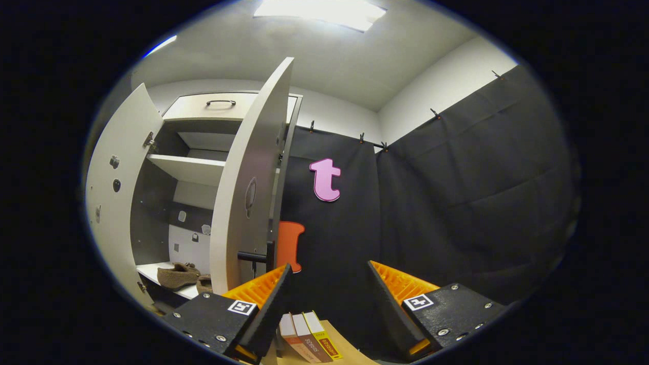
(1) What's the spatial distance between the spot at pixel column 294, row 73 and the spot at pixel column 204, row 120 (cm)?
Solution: 165.6 cm
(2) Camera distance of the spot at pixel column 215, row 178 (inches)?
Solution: 18.6 in
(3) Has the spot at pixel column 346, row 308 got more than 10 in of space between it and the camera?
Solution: yes
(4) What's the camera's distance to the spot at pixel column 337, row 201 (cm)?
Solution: 89.7 cm
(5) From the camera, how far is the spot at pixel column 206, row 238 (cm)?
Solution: 54.6 cm
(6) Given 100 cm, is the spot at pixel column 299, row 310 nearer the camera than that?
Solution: yes
